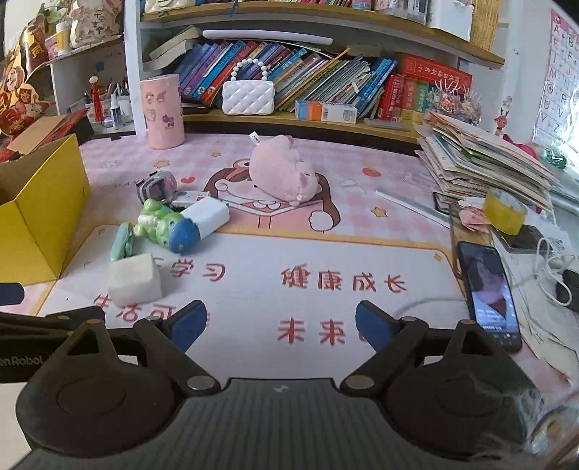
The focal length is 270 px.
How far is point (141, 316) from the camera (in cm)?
23.2
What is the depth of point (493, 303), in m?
0.235
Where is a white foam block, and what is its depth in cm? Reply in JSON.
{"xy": [136, 280], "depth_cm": 23.1}
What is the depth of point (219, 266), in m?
0.289
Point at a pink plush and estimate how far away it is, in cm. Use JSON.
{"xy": [284, 170], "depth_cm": 35.9}
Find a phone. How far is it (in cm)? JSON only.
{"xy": [489, 293], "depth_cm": 24.5}
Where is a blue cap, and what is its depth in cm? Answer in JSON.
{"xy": [184, 236], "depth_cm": 28.2}
